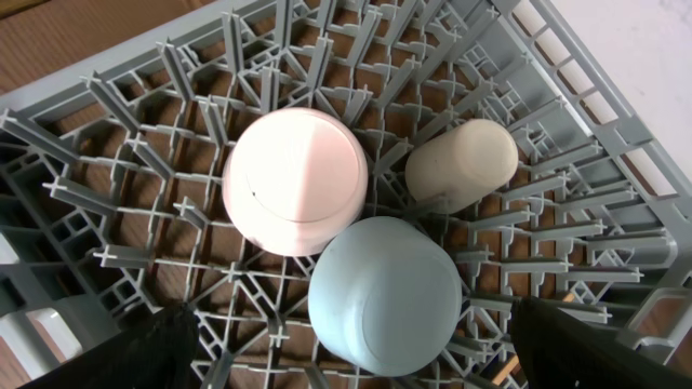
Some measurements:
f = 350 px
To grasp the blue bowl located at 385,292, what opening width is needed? 11.5 cm
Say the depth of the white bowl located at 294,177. 24.8 cm
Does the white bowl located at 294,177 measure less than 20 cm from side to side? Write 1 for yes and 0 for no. 1
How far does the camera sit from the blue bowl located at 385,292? 23.5 cm
